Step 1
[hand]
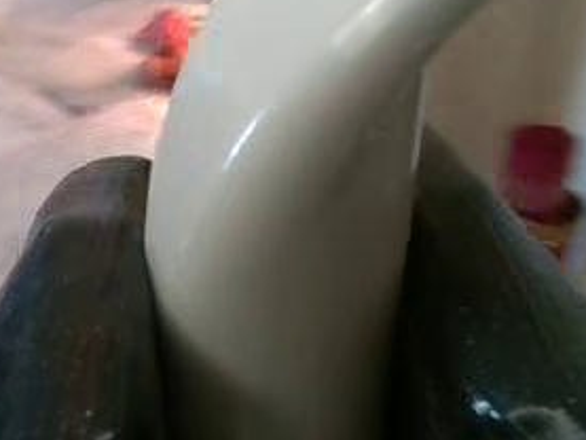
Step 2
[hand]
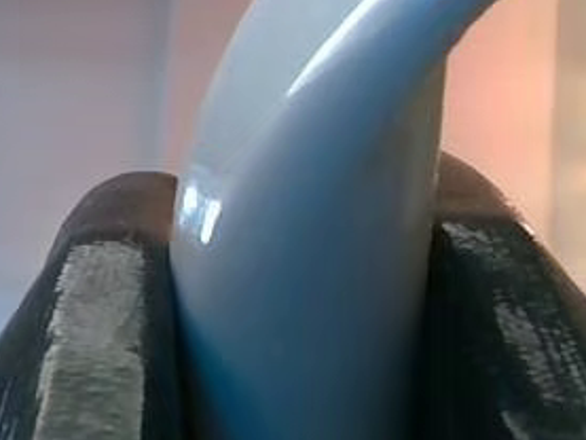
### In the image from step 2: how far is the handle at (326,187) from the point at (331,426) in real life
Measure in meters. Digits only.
0.02

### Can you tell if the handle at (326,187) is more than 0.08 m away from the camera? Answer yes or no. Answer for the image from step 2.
No.

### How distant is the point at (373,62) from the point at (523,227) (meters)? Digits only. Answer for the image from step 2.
0.03

